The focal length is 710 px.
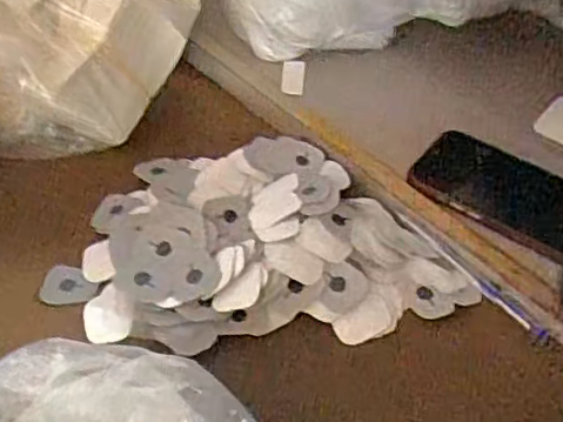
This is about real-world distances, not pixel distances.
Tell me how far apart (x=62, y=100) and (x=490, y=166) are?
333 millimetres

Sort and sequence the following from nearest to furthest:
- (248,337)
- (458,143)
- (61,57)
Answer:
(248,337), (61,57), (458,143)

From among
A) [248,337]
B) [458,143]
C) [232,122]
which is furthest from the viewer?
[232,122]

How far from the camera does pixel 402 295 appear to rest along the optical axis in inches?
19.17

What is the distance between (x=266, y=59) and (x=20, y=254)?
0.973 feet

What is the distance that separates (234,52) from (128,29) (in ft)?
0.458

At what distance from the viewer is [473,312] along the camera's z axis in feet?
1.563

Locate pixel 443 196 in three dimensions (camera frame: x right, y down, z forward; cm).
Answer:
(12.2, -1.1, 53.6)

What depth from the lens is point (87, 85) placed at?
1.765 ft

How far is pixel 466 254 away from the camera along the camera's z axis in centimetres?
50.3

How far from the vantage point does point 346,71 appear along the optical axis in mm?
661

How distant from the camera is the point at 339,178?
1.791ft

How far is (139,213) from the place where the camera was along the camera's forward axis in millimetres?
508

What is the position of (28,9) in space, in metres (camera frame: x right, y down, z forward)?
(-0.192, -0.153, 0.525)

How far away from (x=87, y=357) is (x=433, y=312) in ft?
0.762

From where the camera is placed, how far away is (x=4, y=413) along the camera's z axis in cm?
37.6

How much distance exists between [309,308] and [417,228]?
109 millimetres

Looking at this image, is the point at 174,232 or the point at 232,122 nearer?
the point at 174,232

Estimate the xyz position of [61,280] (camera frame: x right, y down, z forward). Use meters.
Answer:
(-0.153, 0.048, 0.490)

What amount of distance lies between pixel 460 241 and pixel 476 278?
0.031 meters

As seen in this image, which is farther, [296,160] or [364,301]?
[296,160]

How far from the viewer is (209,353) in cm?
45.4

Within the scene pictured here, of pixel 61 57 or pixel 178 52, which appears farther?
pixel 178 52
